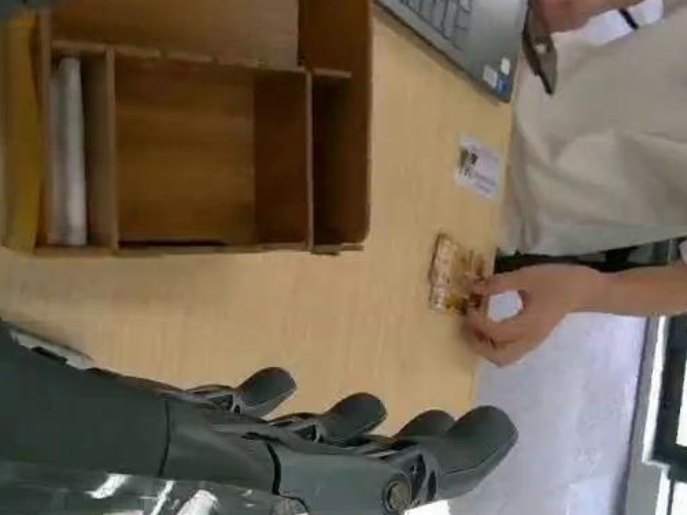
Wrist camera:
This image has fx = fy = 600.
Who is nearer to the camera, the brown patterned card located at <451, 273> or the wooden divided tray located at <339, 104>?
The wooden divided tray.

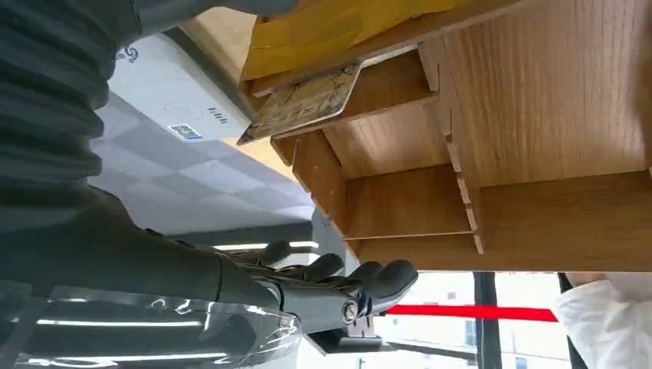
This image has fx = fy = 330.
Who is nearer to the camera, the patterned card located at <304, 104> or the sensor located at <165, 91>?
The patterned card.

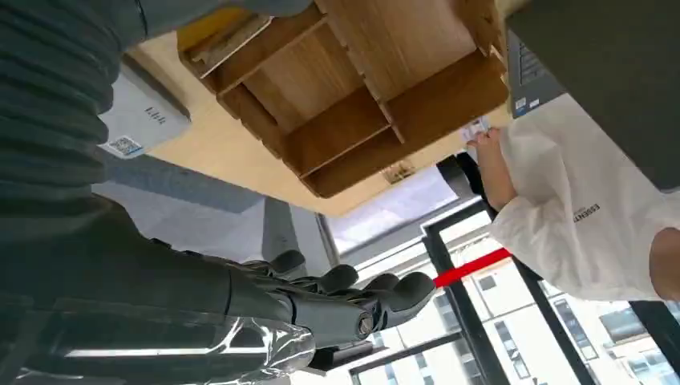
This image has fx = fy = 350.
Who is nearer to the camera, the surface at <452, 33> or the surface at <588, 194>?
The surface at <452, 33>.

